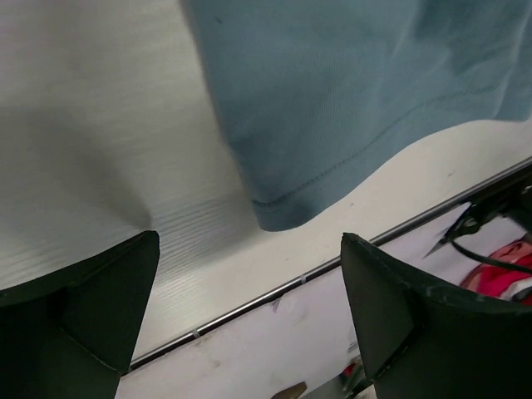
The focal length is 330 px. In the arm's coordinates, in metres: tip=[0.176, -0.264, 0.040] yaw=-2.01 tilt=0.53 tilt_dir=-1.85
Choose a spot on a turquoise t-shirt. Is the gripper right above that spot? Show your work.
Turquoise t-shirt: pixel (324, 86)
Spot straight below the gripper: (224, 204)
Error right in the image ≈ 0.051 m
Error up in the image ≈ 0.051 m
Image right, in the arm's axes = (cos(yaw), sin(yaw)) = (cos(-2.01), sin(-2.01)) = (-0.425, -0.905)
Image up, in the arm's axes = (-sin(yaw), cos(yaw)) = (0.905, -0.425)
Move = error right × image right + error up × image up = 0.051 × (-0.425, -0.905) + 0.051 × (0.905, -0.425) = (0.024, -0.068) m
Goal = tip + move = (0.176, -0.264) + (0.024, -0.068) = (0.200, -0.332) m
Distance to move = √(0.024² + (-0.068)²) = 0.072 m
Lined up (within 0.02 m)? 0.072 ≥ 0.02, so no
